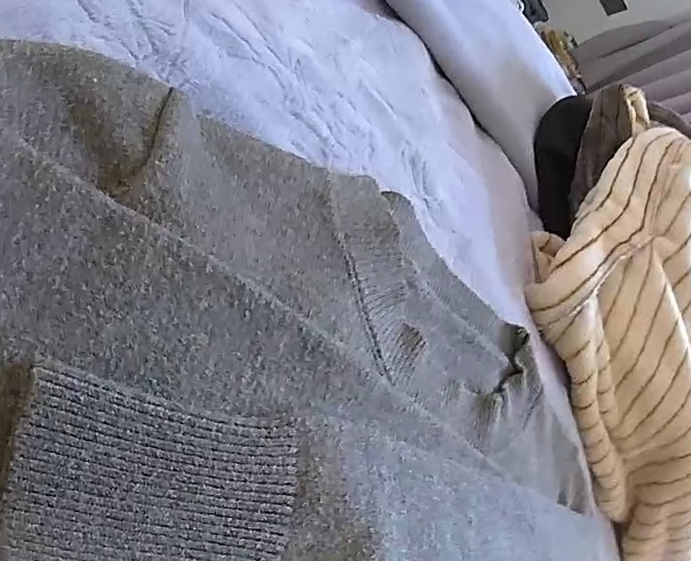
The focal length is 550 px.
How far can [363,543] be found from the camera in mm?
154

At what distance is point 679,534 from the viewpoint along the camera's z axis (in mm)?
403

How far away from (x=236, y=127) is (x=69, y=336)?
0.109m

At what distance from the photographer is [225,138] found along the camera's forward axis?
184mm

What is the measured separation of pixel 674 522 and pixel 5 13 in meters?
0.560

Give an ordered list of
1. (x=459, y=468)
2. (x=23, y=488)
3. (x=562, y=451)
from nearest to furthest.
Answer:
(x=23, y=488)
(x=459, y=468)
(x=562, y=451)

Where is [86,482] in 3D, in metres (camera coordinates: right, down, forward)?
(-0.056, 0.042, 0.103)

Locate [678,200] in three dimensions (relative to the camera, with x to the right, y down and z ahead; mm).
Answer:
(295, -88, 424)

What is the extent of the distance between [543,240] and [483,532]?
0.963 feet

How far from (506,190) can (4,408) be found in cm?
40.9

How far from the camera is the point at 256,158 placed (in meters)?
0.192

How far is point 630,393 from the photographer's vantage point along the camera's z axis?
384 millimetres

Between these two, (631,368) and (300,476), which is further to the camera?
(631,368)

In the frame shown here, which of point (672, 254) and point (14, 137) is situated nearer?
point (14, 137)

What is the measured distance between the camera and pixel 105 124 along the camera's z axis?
14.6 centimetres

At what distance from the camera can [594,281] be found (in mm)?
369

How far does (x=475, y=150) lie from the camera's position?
1.372 feet

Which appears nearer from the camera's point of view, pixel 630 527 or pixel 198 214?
pixel 198 214

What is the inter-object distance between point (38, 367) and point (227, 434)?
5.2 cm

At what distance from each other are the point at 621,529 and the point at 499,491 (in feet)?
1.018

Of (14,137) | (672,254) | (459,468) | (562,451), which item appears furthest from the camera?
(672,254)

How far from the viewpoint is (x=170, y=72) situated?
0.596 ft

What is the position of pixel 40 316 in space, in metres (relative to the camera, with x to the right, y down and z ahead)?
(-0.070, 0.006, 0.114)
